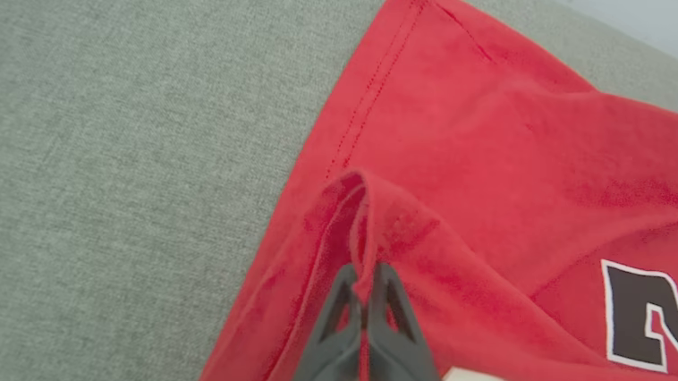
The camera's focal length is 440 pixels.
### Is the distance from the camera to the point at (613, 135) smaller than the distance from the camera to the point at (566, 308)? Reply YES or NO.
NO

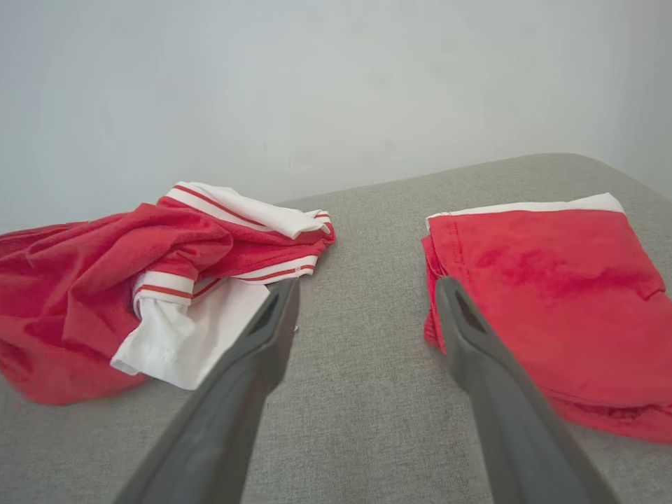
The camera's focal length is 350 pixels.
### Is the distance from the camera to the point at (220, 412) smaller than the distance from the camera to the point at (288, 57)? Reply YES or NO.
YES

